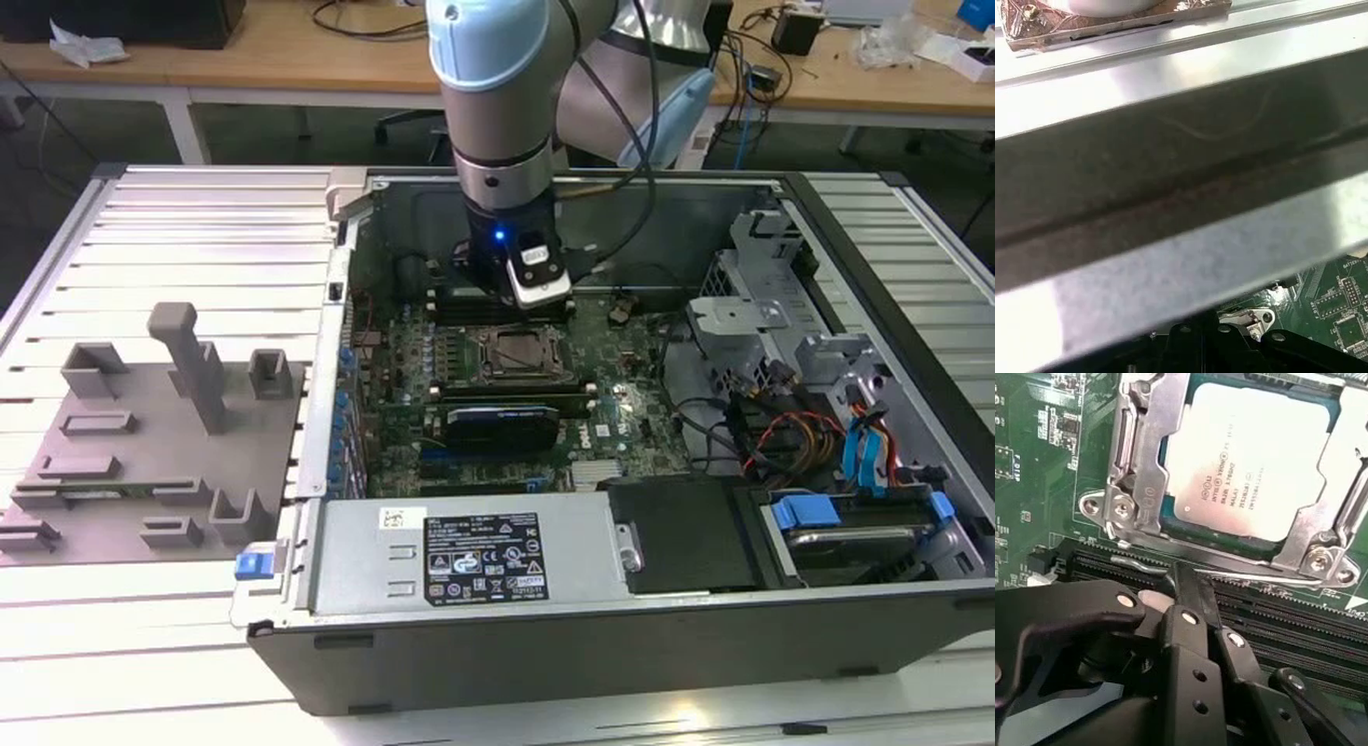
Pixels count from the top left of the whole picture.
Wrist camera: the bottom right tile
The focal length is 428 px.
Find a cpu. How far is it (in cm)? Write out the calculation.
Location: (1262, 464)
Endpoints: (1168, 446), (1318, 476)
Size in pixels = sqrt((1318 - 1168)**2 + (476 - 446)**2) = 153 px
Actual size ~ 4.7 cm
Distance = focal length * actual size / size in pixels = 428 * 4.7 / 153 = 13.1 cm
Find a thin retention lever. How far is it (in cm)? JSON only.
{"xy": [1245, 576], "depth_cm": 16.1}
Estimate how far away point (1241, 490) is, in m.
0.135
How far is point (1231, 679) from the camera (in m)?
0.107
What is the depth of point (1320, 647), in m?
0.173
